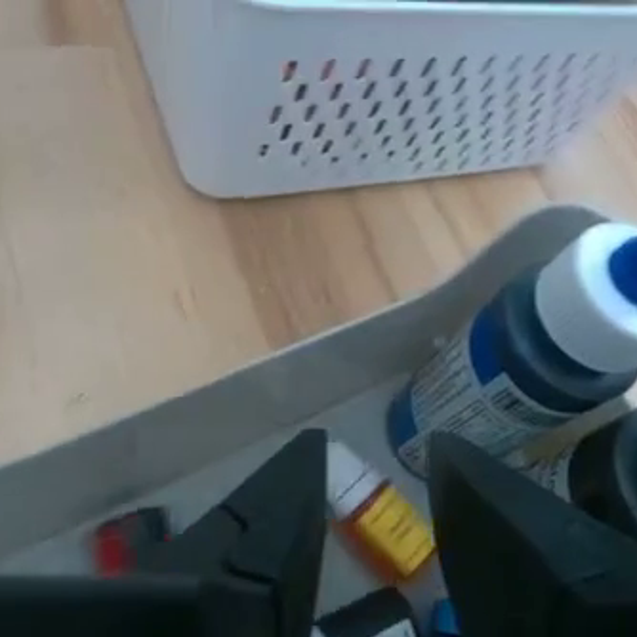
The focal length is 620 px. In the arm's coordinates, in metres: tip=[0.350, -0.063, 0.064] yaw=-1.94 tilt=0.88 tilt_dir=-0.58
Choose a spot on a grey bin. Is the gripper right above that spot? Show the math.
Grey bin: at (12, 475)
Where the gripper would land: (297, 538)
Offset right in the image ≈ -0.066 m
Offset up in the image ≈ -0.002 m
Image right, in the arm's axes = (cos(yaw), sin(yaw)) = (cos(-1.94), sin(-1.94)) = (-0.361, -0.933)
Image up, in the arm's axes = (-sin(yaw), cos(yaw)) = (0.933, -0.361)
Move = offset right × image right + offset up × image up = -0.066 × (-0.361, -0.933) + (-0.002) × (0.933, -0.361) = (0.022, 0.062) m
New position = tip + move = (0.350, -0.063) + (0.022, 0.062) = (0.372, -0.001) m
Distance to move = √(0.022² + 0.062²) = 0.066 m
Lined up (within 0.02 m)? 0.066 ≥ 0.02, so no
